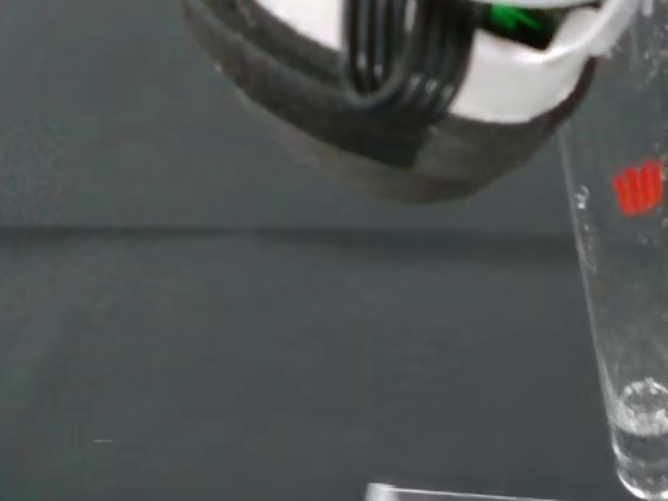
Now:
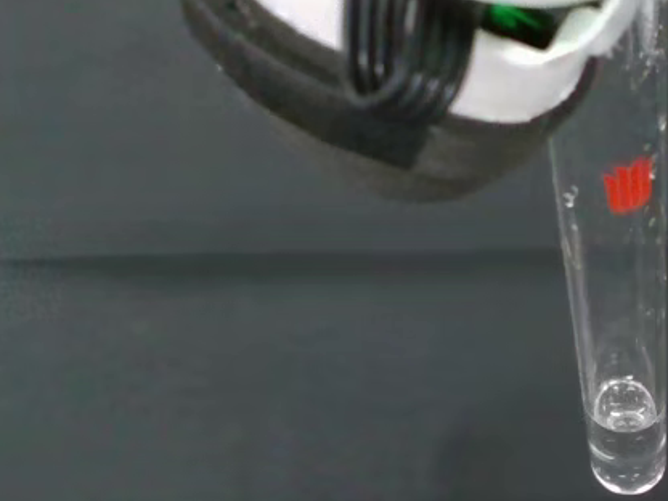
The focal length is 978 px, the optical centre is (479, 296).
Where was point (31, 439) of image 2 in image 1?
[270, 397]
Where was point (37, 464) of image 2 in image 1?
[276, 421]
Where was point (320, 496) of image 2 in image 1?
[544, 472]
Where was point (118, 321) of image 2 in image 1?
[347, 291]
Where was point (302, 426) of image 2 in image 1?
[525, 401]
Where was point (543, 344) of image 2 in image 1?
out of view
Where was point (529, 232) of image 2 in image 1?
out of view
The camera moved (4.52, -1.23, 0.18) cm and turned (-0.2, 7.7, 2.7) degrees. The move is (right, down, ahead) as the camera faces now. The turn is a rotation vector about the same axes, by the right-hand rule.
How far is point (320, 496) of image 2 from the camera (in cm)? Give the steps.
In image 1: (544, 472)
Lens distortion: small
Corrected for the turn = (544, 472) rotated by (0.2, -7.7, -2.7) degrees = (421, 468)
Shift in x = 421 − 320 = 101 px
Pixels from centre = 421 − 479 = -58 px
Depth = (focal length × move right − pixels from centre × move ahead) / shift = (978 × 4.52 − (-58) × 0.18) / 101 = (4420.56 − (-10.44)) / 101 = 4431 / 101 = 43.9 cm
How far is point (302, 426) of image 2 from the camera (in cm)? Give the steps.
In image 1: (525, 401)
Lens distortion: small
Corrected for the turn = (525, 401) rotated by (0.2, -7.7, -2.7) degrees = (398, 399)
Shift in x = 398 − 302 = 96 px
Pixels from centre = 398 − 479 = -81 px
Depth = (focal length × move right − pixels from centre × move ahead) / shift = (978 × 4.52 − (-81) × 0.18) / 96 = (4420.56 − (-14.58)) / 96 = 4435.14 / 96 = 46.2 cm
